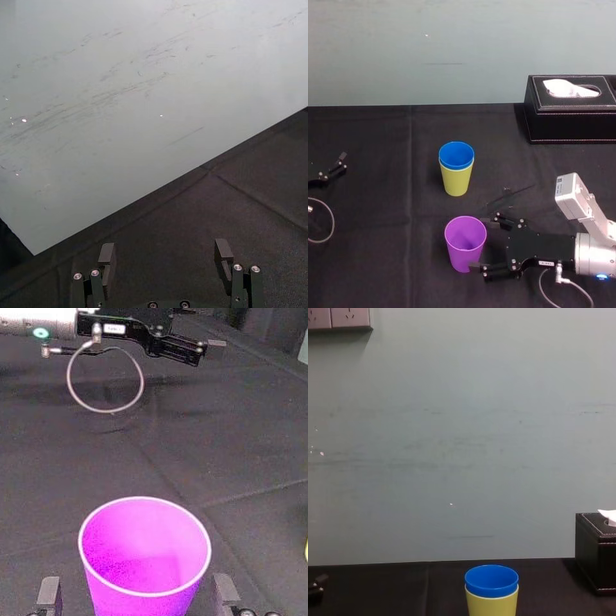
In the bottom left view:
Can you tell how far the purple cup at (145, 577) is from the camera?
Maybe 23.2 cm.
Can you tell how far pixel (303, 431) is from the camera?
Maybe 45.1 cm.
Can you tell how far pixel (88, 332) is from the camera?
Maybe 37.5 cm.
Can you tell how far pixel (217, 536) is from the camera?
Maybe 29.9 cm.
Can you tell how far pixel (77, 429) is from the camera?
Maybe 41.6 cm.
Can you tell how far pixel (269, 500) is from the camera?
Maybe 34.2 cm.
